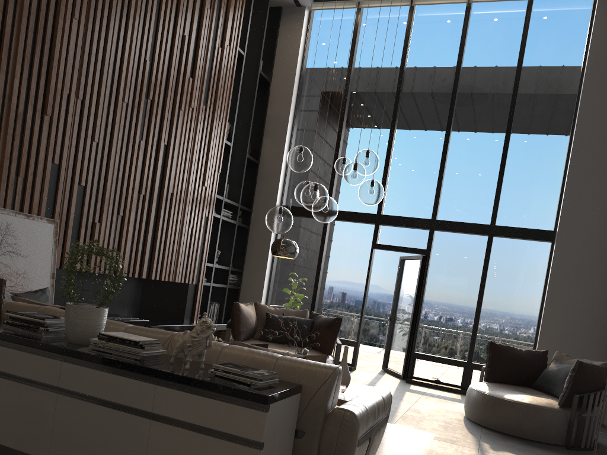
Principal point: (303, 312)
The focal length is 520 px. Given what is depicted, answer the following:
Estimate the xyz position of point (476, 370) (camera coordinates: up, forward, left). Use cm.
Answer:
(-87, 774, -259)

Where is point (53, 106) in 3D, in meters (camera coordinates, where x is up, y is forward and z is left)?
(1.83, 4.64, 2.24)

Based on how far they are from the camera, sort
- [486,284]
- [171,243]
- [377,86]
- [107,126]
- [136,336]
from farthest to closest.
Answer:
[377,86] → [486,284] → [171,243] → [107,126] → [136,336]

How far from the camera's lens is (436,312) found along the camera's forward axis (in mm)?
7969

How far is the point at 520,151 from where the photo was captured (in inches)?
298

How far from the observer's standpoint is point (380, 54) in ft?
27.3

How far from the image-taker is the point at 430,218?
8.02m

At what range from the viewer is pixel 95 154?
17.0 ft

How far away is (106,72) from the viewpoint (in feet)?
16.8

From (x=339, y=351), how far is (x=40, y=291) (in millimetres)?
3508

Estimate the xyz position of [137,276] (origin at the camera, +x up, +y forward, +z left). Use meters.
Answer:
(0.42, 6.09, 1.94)

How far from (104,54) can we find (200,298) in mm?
3326

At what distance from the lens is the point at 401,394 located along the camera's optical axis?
22.3 ft

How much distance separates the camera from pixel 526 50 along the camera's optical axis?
7.57 m

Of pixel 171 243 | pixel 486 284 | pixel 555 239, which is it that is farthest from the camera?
pixel 486 284

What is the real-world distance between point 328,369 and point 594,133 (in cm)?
643

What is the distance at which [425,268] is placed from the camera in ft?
26.0

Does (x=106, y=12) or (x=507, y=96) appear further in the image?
(x=507, y=96)

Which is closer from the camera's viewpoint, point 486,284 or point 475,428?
point 475,428

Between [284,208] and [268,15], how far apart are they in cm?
545

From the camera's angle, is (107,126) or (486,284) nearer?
(107,126)

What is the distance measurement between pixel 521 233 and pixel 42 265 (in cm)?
619

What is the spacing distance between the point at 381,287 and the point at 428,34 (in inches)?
719
